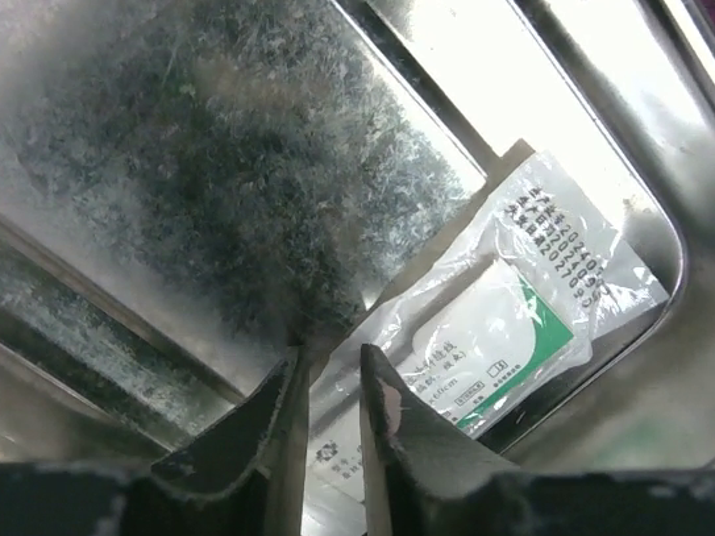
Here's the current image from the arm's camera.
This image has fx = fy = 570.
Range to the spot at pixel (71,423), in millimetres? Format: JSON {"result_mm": 137}
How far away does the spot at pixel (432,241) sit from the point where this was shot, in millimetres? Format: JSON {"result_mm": 140}
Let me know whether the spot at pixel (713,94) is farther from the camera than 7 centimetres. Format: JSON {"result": true}
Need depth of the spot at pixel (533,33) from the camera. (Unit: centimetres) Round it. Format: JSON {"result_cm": 13}
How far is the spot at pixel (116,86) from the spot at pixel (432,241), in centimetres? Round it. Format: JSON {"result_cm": 8}
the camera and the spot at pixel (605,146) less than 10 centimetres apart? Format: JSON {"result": false}
